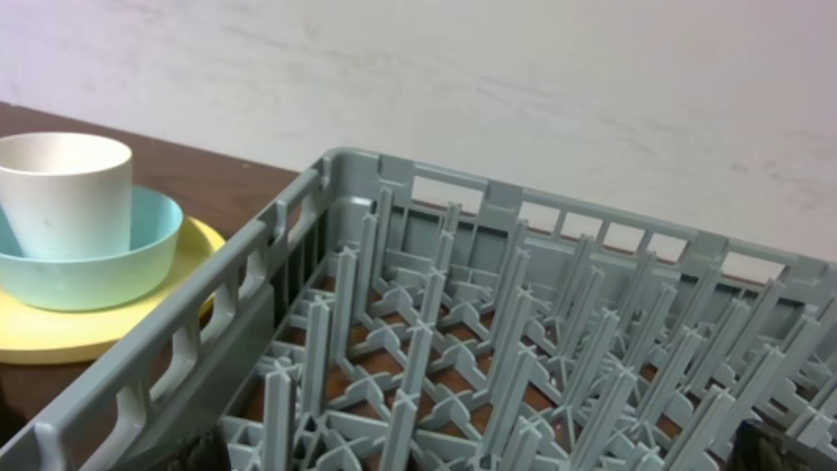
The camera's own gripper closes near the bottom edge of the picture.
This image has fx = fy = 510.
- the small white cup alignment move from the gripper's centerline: Left by 237 mm, up by 1 mm
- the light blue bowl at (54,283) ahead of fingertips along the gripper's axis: 198 mm
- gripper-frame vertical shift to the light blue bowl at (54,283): Down by 55 mm
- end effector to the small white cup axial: 223 mm
